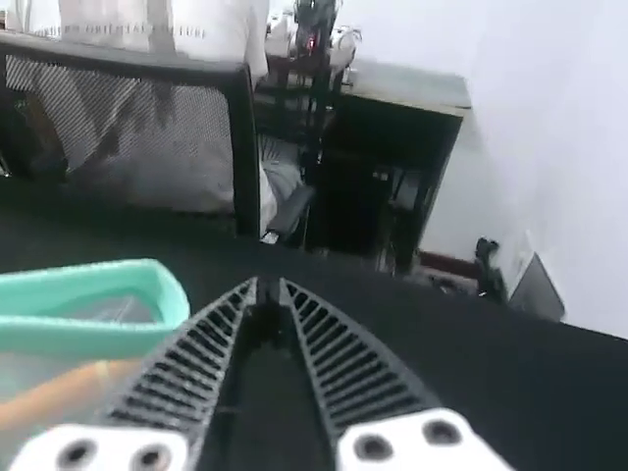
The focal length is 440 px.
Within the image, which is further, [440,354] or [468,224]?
[468,224]

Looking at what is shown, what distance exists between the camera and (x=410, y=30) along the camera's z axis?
1.460 metres

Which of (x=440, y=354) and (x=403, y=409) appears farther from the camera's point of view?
(x=440, y=354)

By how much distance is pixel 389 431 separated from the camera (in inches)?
3.03

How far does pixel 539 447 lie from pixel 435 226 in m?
1.433

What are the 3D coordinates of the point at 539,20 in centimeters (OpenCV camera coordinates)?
(68.8, -62.4, 132.7)

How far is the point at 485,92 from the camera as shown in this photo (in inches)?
57.68

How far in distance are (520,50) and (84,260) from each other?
1.403 m

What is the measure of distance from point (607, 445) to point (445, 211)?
138.8 centimetres

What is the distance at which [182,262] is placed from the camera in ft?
1.488

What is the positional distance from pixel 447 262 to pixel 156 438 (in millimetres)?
1714

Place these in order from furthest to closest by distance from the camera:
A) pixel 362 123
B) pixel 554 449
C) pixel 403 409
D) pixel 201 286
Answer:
pixel 362 123 > pixel 201 286 > pixel 554 449 > pixel 403 409

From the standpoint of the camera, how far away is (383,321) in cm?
40.9

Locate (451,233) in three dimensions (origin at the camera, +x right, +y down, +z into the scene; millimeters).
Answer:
(549, 13, 1701)

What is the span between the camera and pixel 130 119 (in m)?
0.589

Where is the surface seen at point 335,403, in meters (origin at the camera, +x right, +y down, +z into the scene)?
(0.005, 0.033, 0.086)

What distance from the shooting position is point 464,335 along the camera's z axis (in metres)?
0.406

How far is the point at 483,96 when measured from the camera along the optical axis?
1473mm

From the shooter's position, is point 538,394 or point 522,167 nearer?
point 538,394

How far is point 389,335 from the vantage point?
0.395 metres

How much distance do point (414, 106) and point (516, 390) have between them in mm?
1037

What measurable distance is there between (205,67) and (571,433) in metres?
0.508

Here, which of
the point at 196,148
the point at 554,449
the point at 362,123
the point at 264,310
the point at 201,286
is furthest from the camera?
the point at 362,123
